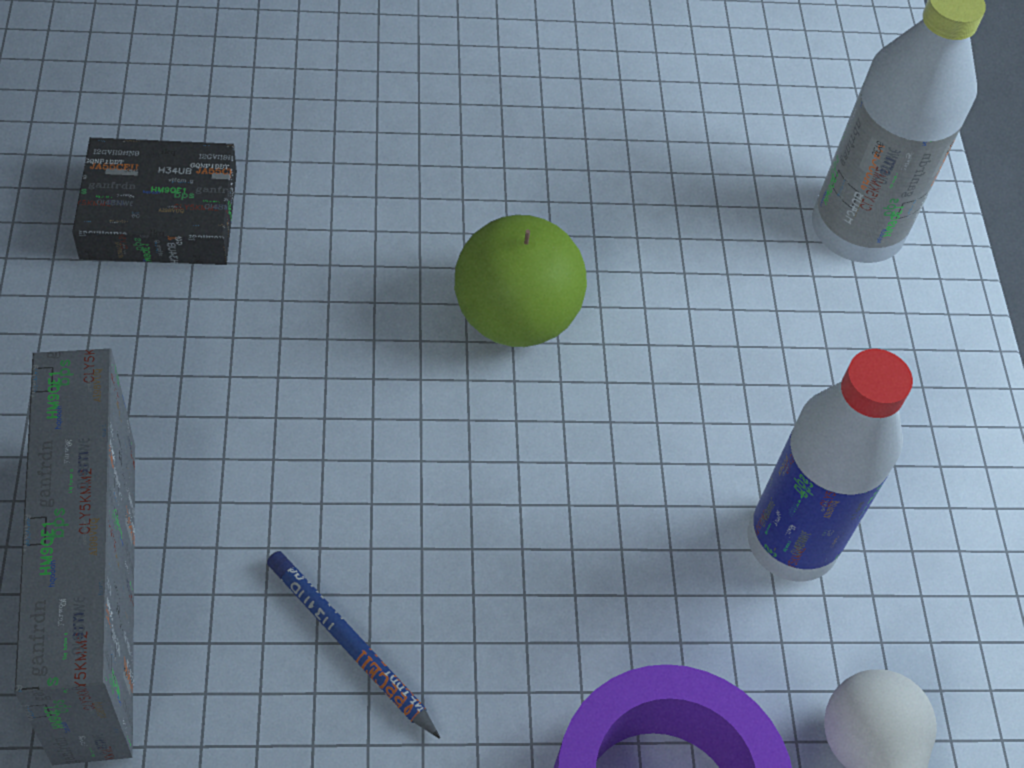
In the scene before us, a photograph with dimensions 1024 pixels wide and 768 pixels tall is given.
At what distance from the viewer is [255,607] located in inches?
30.27

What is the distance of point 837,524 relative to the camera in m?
0.75

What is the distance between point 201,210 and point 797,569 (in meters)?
0.40

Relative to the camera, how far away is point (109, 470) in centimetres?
69.9

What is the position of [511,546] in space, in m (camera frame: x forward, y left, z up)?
(0.801, 0.000, -0.087)

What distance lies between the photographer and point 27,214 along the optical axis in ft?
2.94

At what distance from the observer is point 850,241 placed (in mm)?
918

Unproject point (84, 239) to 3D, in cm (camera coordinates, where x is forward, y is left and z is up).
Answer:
(86.3, 24.8, 8.4)

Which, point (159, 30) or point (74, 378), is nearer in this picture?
point (74, 378)

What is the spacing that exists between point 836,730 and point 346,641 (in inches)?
9.70

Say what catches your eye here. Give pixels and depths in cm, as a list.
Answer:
- pen [351, 642]: 75.2 cm

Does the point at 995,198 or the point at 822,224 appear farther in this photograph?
the point at 995,198

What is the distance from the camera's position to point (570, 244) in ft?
2.76

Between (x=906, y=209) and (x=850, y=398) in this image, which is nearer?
(x=850, y=398)

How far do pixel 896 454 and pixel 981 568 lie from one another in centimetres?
14.5

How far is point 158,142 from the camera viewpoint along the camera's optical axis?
35.38 inches

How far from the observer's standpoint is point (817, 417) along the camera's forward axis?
710mm

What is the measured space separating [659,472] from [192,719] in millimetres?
285
